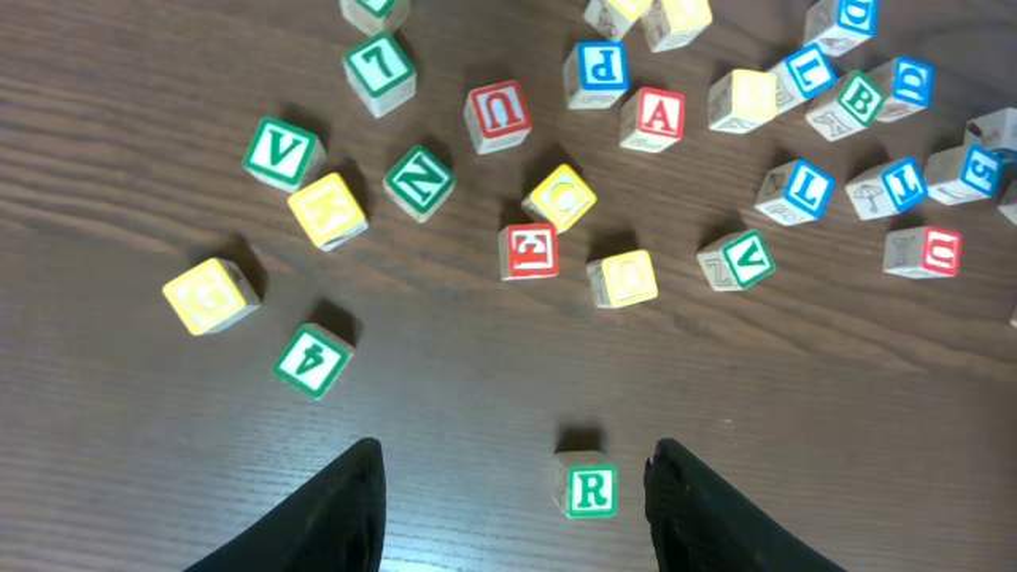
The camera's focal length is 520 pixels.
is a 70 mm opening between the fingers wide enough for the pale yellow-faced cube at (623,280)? Yes.
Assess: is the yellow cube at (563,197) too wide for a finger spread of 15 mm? Yes.
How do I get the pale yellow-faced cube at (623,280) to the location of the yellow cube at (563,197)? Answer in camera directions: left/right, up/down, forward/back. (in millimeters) Left 36 mm; up 48 mm; back 6 mm.
